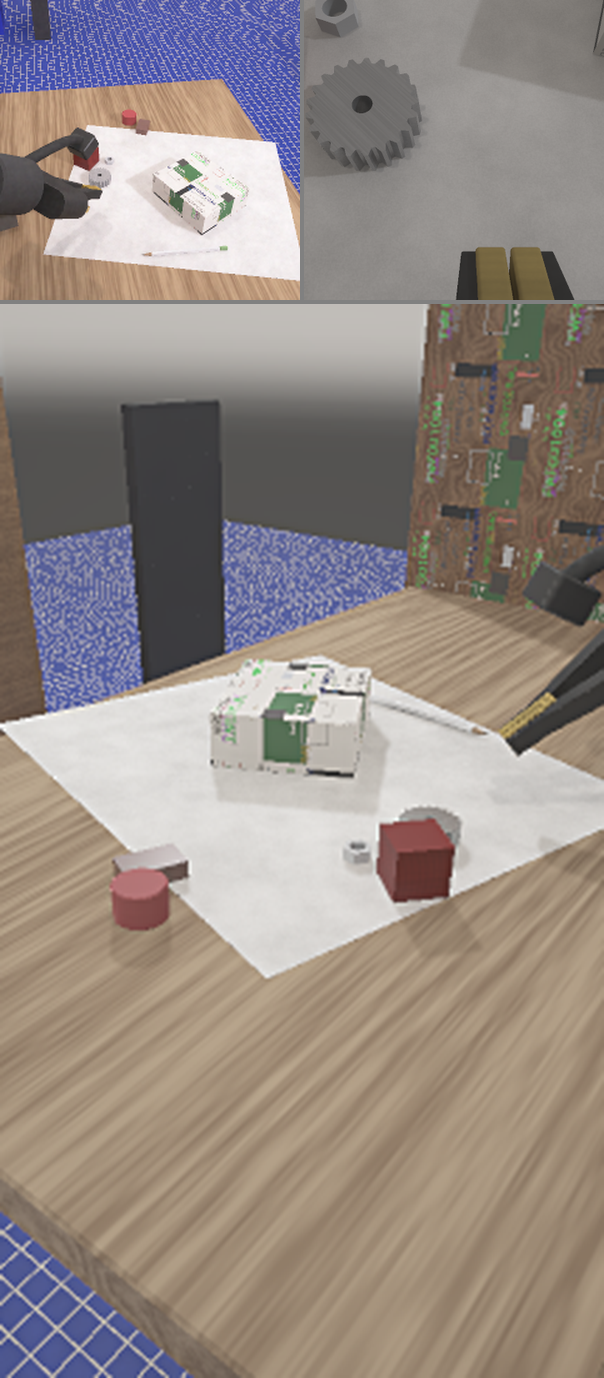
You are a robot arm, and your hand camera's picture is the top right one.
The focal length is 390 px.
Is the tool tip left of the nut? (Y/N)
N
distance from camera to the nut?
162mm
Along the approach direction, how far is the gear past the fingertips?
60mm
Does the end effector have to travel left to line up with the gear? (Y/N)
Y
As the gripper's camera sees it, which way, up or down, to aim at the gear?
up
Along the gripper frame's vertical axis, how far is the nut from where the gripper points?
up 40mm
